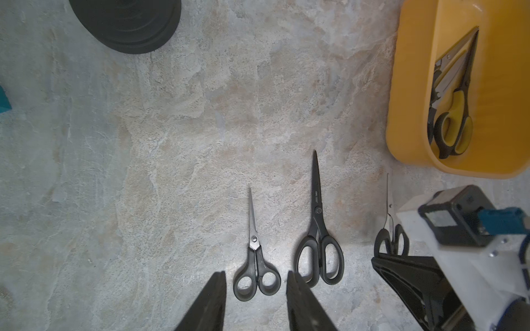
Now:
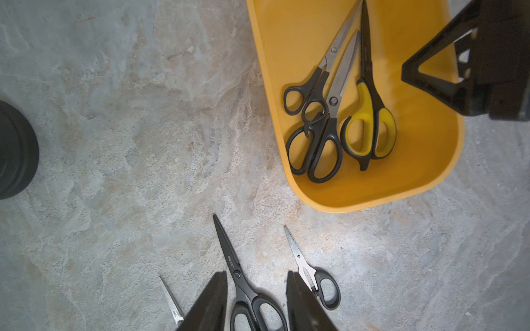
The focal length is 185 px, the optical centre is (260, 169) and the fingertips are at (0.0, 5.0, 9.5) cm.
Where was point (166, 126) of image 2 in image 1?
[302, 56]
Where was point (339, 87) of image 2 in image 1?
[444, 87]
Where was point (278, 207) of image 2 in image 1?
[366, 165]
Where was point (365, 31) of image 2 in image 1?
[471, 55]
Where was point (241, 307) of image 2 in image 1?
[311, 240]
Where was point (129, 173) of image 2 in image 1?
[255, 82]
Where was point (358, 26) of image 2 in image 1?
[467, 49]
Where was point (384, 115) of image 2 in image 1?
[468, 121]
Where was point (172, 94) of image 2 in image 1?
[317, 32]
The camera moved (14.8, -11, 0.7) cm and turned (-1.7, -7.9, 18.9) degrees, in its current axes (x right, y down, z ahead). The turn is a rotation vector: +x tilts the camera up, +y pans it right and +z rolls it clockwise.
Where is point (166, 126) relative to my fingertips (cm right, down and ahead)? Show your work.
Same point in image 1: (302, 56)
Lens distortion: small
Without the rotation = (302, 56) rotated by (1.7, 7.9, -18.9) degrees = (288, 33)
Shift in x = 288 - 166 = 122 px
Pixels from centre = 288 - 260 = 28 px
Depth = (focal length * move right - pixels from centre * move ahead) / shift = (185 * 14.8 - 28 * 0.7) / 122 = (2738 - 19.6) / 122 = 2718.4 / 122 = 22.3 cm
Right of the camera ~ -11.4 cm
Down from the camera ~ -4.8 cm
From the fingertips = (right, down, depth) - fingertips = (-11.4, -4.8, 22.3) - (0.0, 5.0, 9.5) = (-11.4, -9.8, 12.8) cm
Between the fingers? no
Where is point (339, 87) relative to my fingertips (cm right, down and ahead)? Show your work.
Same point in image 1: (444, 87)
Lens distortion: small
Without the rotation = (444, 87) rotated by (1.7, 7.9, -18.9) degrees = (460, -3)
Shift in x = 460 - 339 = 121 px
Pixels from centre = 460 - 260 = 200 px
Depth = (focal length * move right - pixels from centre * move ahead) / shift = (185 * 14.8 - 200 * 0.7) / 121 = (2738 - 140) / 121 = 2598 / 121 = 21.5 cm
Right of the camera ~ 9.2 cm
Down from the camera ~ -8.9 cm
From the fingertips = (right, down, depth) - fingertips = (9.2, -8.9, 21.5) - (0.0, 5.0, 9.5) = (9.2, -13.9, 12.0) cm
Between the fingers? no
